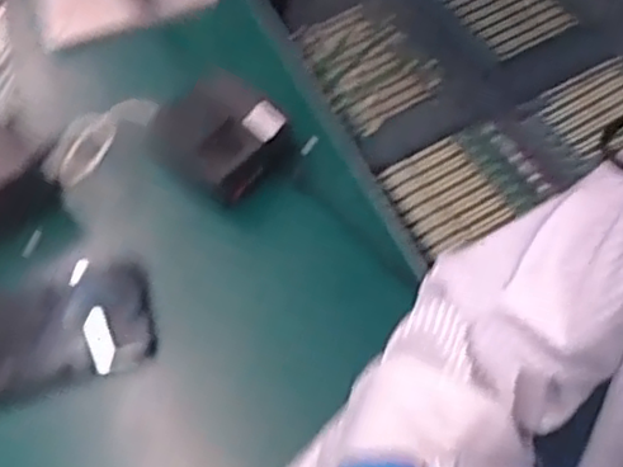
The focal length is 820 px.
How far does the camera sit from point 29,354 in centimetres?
51.7

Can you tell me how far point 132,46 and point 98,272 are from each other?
20.1 cm

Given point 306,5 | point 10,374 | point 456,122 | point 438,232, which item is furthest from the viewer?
point 306,5

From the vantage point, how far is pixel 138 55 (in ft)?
2.114

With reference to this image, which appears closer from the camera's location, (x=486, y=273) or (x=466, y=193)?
(x=486, y=273)

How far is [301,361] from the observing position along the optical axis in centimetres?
52.2

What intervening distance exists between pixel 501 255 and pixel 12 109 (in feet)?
1.240

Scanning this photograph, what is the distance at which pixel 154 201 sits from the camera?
541 mm

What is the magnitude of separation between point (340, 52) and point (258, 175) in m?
0.495

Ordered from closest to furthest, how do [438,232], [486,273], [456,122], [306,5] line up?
[486,273], [438,232], [456,122], [306,5]

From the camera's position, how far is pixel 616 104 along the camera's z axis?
2.946 feet

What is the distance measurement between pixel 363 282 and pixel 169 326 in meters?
0.124

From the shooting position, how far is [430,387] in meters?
0.340

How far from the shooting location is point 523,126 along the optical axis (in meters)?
0.902

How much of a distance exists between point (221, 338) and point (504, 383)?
0.212 meters

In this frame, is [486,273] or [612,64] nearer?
[486,273]

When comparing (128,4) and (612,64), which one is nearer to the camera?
(128,4)

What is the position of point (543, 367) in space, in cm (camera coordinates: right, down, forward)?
(10.6, 6.1, 36.6)

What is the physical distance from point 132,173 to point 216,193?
0.057 meters

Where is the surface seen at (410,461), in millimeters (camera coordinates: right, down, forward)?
(38, 87, 316)

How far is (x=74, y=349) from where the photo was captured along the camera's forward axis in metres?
0.522

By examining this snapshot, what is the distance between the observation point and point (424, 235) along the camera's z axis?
33.13 inches

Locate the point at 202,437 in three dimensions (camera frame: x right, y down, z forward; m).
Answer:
(-0.066, 0.125, 0.523)
